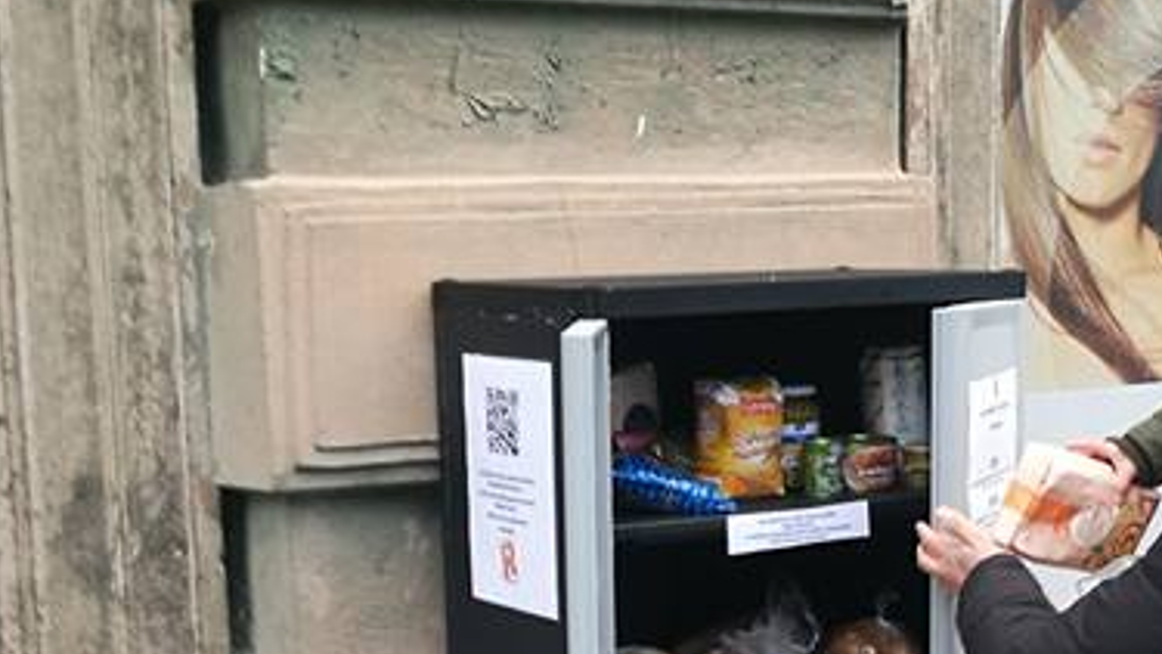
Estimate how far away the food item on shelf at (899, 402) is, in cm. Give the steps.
Opposite edges: (901, 345), (901, 446)
Physical span ≈ 13.4 cm
Apparent span = 446 - 345 = 101 px
Focal length ≈ 2080 px
Depth = focal length * physical span / apparent span = 2080 * 13.4 / 101 = 276.0 cm
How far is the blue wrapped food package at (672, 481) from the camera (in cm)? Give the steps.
Opposite edges: (611, 468), (734, 510)
Physical span ≈ 16.1 cm
Apparent span = sqrt((734 - 611)^2 + (510 - 468)^2) = 130 px
Depth = focal length * physical span / apparent span = 2080 * 16.1 / 130 = 257.6 cm
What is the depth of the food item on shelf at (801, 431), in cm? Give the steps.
Opposite edges: (801, 383), (801, 492)
Physical span ≈ 14.3 cm
Apparent span = 492 - 383 = 109 px
Depth = focal length * physical span / apparent span = 2080 * 14.3 / 109 = 272.9 cm
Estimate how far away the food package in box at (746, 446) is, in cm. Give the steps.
Opposite edges: (739, 378), (739, 500)
Physical span ≈ 15.3 cm
Apparent span = 500 - 378 = 122 px
Depth = focal length * physical span / apparent span = 2080 * 15.3 / 122 = 260.9 cm
